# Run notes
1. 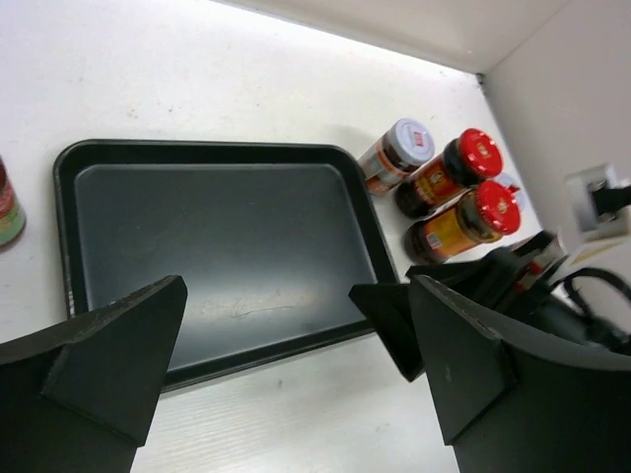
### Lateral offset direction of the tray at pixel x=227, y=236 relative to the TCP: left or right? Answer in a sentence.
That's left.

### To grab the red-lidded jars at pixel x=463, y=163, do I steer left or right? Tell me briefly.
Hmm, right.

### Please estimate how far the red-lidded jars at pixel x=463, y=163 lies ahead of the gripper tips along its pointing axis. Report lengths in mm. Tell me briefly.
Approx. 272 mm.

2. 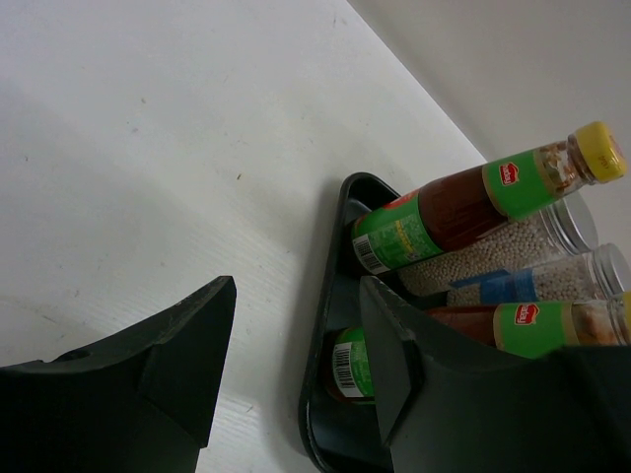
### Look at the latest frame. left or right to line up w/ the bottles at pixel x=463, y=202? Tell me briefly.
Right for the bottles at pixel x=463, y=202.

